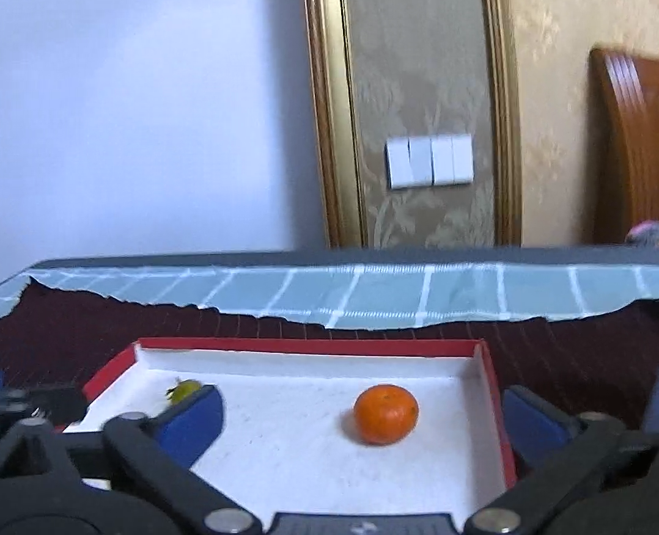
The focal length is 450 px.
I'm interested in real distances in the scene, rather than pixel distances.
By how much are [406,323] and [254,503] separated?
258 millimetres

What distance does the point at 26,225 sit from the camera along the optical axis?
99.4cm

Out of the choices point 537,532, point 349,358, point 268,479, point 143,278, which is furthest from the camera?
point 143,278

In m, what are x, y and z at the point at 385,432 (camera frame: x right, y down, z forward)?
(0.036, 0.108, 0.283)

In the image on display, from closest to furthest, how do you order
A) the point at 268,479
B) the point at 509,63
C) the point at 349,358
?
the point at 268,479
the point at 349,358
the point at 509,63

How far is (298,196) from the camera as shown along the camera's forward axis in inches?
39.04

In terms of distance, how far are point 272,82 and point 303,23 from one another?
145 mm

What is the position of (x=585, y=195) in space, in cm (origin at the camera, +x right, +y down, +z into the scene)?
(60.7, -17.8, 95.7)

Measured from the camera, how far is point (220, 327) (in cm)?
49.7

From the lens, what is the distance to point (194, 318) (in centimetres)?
51.8

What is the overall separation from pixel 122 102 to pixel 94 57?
141 millimetres

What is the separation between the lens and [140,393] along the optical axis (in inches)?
14.99

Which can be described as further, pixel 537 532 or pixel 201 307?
pixel 201 307

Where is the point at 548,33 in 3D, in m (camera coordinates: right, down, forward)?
(0.480, -0.531, 0.839)

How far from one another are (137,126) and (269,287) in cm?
60.9

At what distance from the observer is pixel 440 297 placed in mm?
506

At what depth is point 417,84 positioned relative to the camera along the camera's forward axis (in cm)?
83.4

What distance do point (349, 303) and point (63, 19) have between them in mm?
980

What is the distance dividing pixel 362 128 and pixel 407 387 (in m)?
0.623

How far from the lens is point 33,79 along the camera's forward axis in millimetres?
882

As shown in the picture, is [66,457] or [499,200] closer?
[66,457]

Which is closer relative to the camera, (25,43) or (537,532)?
(537,532)

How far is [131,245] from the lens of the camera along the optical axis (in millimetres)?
1024
